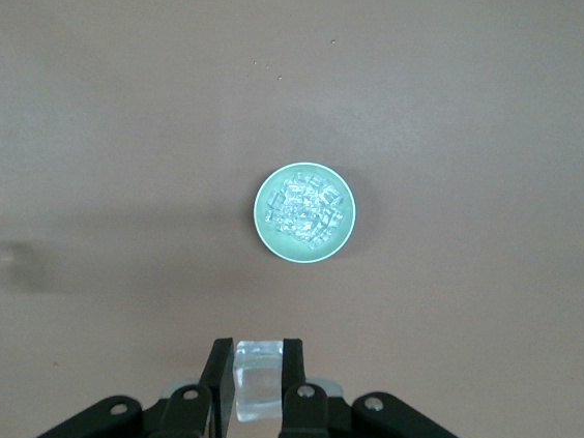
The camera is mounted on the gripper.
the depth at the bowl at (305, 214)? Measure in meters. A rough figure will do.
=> 0.56 meters
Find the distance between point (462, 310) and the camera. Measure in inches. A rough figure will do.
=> 24 inches
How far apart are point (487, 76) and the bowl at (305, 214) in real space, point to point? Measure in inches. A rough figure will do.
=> 12 inches
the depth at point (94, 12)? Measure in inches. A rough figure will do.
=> 22 inches
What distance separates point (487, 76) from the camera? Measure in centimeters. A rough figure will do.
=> 55 centimeters
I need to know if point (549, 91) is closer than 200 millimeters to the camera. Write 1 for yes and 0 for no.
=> 0
